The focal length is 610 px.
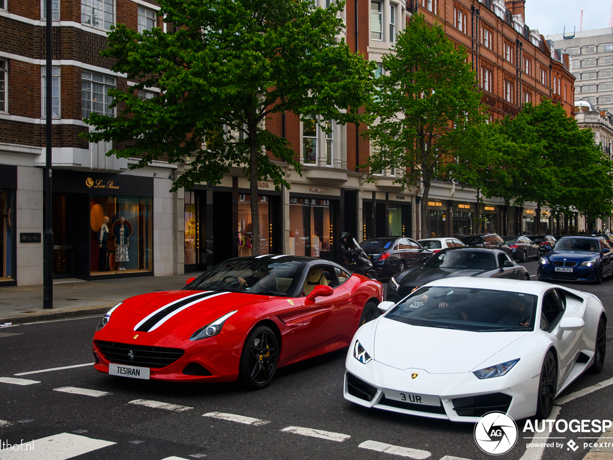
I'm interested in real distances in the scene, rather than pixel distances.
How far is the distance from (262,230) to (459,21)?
30226 millimetres

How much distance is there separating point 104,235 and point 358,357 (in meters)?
17.7

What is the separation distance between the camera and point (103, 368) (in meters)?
6.09

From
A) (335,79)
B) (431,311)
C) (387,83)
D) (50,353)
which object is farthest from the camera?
(387,83)

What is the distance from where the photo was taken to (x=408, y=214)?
42.4 metres

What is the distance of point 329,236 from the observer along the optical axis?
33.6 m

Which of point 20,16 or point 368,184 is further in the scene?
point 368,184

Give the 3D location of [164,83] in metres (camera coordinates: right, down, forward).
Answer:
(-3.77, -3.88, 16.18)

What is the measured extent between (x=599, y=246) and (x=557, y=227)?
52.4 metres

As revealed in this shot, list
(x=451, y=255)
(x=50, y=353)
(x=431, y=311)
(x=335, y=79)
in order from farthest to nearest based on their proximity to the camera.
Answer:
(x=335, y=79) > (x=451, y=255) > (x=50, y=353) > (x=431, y=311)

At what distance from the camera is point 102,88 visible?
20801 mm

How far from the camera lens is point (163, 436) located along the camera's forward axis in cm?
476

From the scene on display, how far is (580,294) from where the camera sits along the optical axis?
7242mm

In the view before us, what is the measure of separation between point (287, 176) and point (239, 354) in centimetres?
2400

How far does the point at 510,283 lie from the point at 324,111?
462 inches

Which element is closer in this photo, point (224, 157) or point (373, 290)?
point (373, 290)

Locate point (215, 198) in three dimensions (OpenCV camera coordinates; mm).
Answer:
(-3948, -1362, 26645)

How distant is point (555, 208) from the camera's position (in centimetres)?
5466

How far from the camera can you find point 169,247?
23.5 metres

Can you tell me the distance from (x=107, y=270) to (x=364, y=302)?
1519 centimetres

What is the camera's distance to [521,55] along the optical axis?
63.9 meters

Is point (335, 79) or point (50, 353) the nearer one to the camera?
point (50, 353)

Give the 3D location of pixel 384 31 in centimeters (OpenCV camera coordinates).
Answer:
(466, -1186, 3661)
